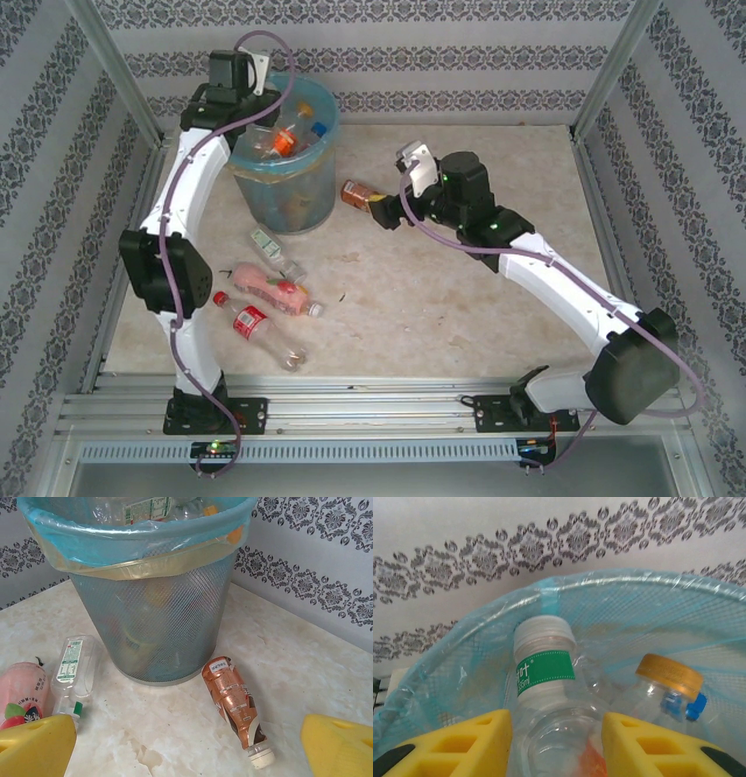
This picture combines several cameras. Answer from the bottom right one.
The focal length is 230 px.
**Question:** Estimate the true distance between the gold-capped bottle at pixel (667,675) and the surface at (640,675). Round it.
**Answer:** ~0.02 metres

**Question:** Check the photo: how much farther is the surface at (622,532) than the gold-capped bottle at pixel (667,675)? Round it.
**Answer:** 0.15 metres.

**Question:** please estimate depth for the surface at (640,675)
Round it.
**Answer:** Close to 0.15 metres.

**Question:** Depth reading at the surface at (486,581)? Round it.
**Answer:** It's about 0.32 metres away.

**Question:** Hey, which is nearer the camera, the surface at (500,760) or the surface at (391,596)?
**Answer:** It's the surface at (500,760).

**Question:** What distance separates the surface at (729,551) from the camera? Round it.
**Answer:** The camera is 0.35 metres from the surface at (729,551).

